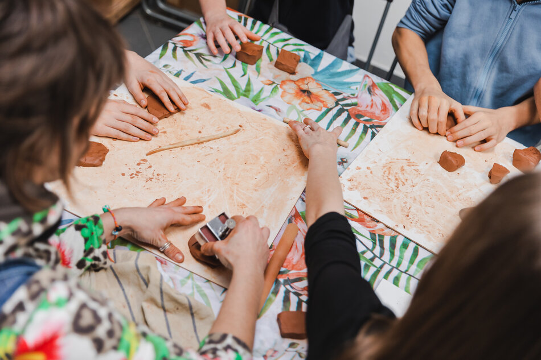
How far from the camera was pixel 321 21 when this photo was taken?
1.69 metres

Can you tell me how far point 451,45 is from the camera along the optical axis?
1.43m

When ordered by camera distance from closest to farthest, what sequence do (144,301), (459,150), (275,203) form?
1. (144,301)
2. (275,203)
3. (459,150)

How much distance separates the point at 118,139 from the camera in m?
1.04

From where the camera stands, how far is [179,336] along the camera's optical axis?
779 millimetres

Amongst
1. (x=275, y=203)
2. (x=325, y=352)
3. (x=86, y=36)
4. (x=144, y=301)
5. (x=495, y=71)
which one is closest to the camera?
(x=86, y=36)

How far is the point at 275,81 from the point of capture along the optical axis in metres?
1.29

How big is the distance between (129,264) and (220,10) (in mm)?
1003

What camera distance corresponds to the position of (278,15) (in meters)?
1.72

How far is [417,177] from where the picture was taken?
110cm

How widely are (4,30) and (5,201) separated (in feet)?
0.74

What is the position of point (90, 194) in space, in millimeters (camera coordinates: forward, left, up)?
(938, 442, -36)

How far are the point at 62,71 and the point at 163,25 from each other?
238 cm

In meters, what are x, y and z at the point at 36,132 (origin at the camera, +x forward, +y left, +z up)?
(0.50, 0.31, 0.06)

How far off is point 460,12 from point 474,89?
0.29m

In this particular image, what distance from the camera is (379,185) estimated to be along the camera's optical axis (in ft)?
3.52

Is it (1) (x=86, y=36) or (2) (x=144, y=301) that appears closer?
(1) (x=86, y=36)

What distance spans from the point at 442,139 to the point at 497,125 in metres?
0.19

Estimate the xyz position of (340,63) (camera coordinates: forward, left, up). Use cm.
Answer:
(139, -26, 42)

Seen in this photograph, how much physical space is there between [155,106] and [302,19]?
0.91m

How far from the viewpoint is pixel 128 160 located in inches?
39.8

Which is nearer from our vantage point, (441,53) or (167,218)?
(167,218)

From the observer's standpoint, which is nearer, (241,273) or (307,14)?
(241,273)
